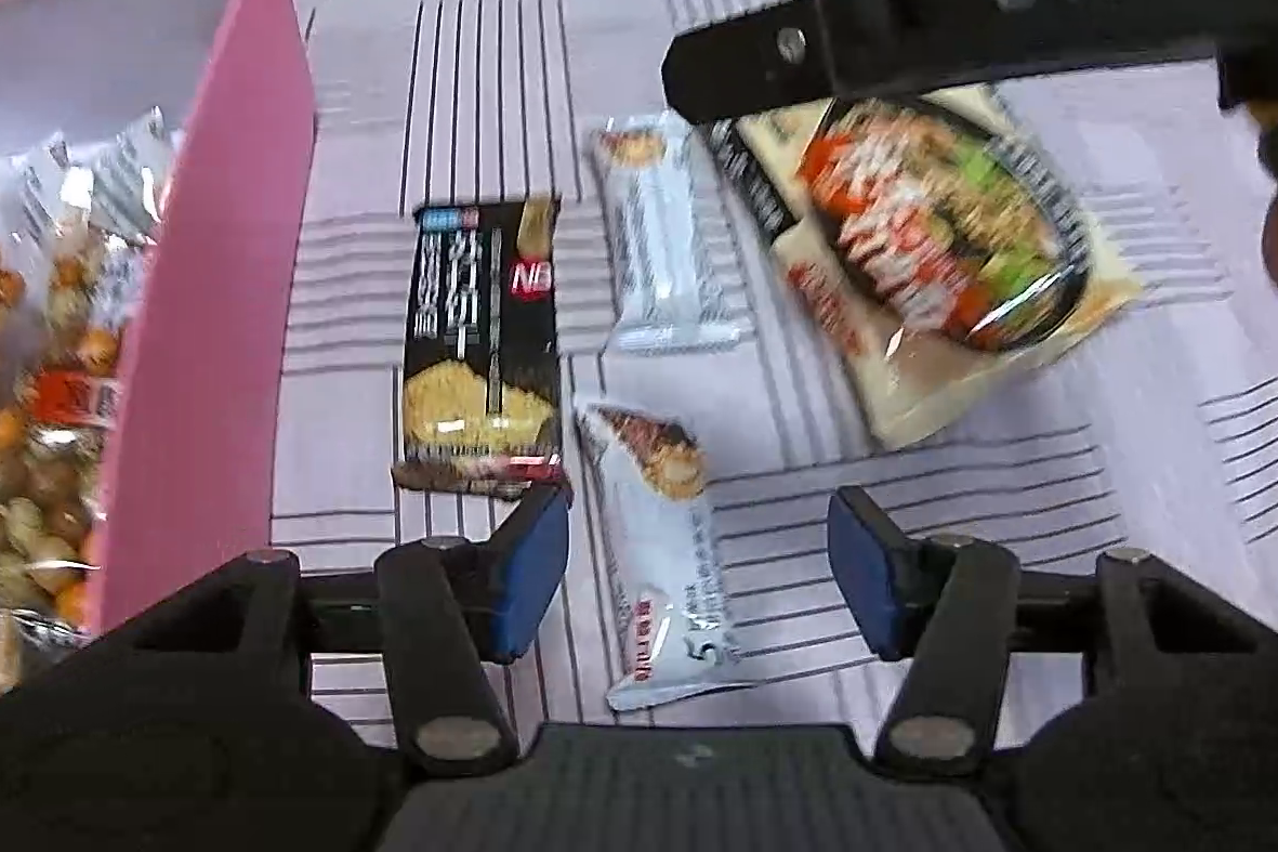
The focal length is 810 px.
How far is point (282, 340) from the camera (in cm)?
26.7
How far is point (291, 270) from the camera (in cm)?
28.6
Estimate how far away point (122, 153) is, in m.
0.28
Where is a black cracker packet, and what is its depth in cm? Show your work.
Position in the image: (484, 333)
Opposite edges: (404, 347), (556, 346)
Span in the image = sqrt((556 - 404)^2 + (347 - 346)^2) = 152 px
Physical span: about 5.3 cm
Distance = focal length * physical span / span in the image = 810 * 5.3 / 152 = 28.2 cm
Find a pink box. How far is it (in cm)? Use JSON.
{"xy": [75, 40], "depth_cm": 25.9}
